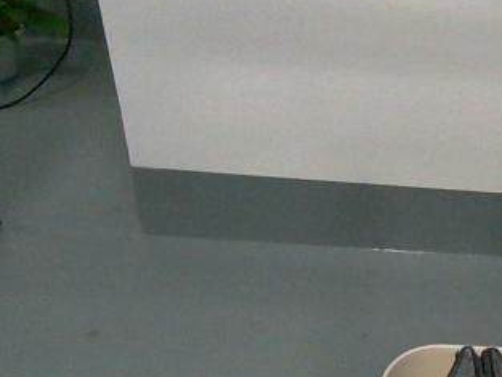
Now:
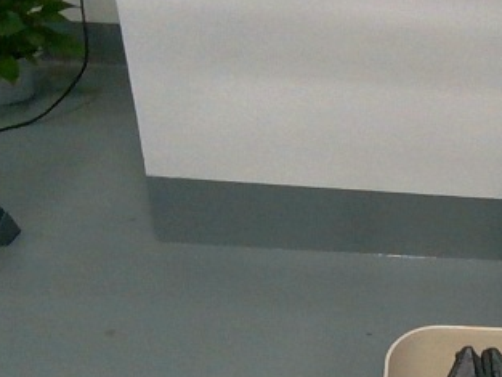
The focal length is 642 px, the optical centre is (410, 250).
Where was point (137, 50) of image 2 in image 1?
[118, 34]
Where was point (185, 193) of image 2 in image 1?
[172, 184]
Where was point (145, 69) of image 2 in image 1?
[127, 55]
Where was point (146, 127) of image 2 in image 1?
[130, 116]
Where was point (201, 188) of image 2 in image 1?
[188, 180]
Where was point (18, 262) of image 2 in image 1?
out of view
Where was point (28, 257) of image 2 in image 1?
[8, 251]
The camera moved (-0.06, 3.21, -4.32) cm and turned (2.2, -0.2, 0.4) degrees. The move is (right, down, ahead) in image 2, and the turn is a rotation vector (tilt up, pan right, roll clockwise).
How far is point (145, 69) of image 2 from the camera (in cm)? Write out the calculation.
Match in image 1: (127, 55)
Lens distortion: small
With the camera's turn undone = (127, 55) rotated by (-2.2, 0.2, -0.4) degrees = (131, 84)
Shift in y = 84 − 69 = 15 px
Pixels from centre = 84 − 250 = -166 px
Depth = (focal length × move down − pixels from centre × move ahead) / shift = (642 × 3.21 − (-166) × (-4.32)) / 15 = (2060.82 − 717.12) / 15 = 1343.7 / 15 = 89.6 cm
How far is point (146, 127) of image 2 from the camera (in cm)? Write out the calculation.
Match in image 1: (130, 116)
Lens distortion: small
With the camera's turn undone = (130, 116) rotated by (-2.2, 0.2, -0.4) degrees = (134, 144)
Shift in y = 144 − 127 = 17 px
Pixels from centre = 144 − 250 = -106 px
Depth = (focal length × move down − pixels from centre × move ahead) / shift = (642 × 3.21 − (-106) × (-4.32)) / 17 = (2060.82 − 457.92) / 17 = 1602.9 / 17 = 94.3 cm
